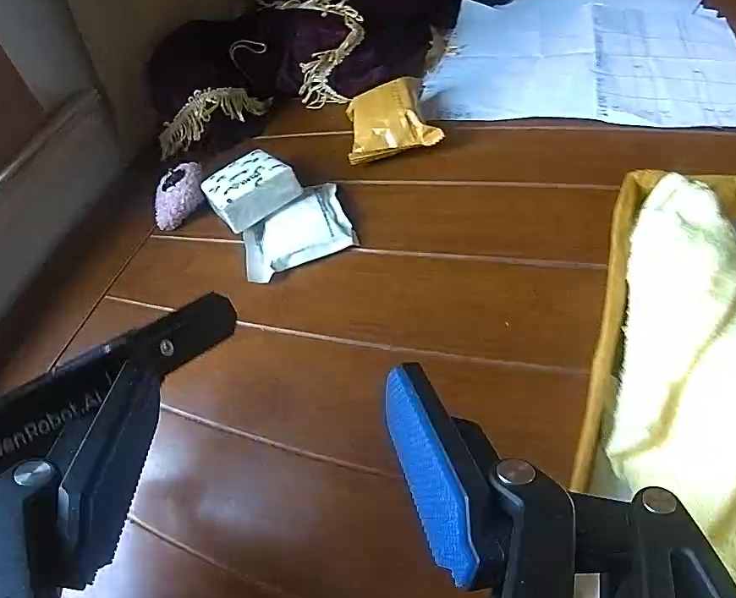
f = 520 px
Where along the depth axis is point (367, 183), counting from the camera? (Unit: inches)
13.8 inches.
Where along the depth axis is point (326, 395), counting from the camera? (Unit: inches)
9.9 inches.
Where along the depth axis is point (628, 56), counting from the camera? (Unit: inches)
14.5 inches.
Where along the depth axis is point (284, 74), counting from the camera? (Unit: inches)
17.5 inches.
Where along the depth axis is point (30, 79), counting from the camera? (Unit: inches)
14.0 inches.
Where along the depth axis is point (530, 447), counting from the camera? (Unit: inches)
8.2 inches.
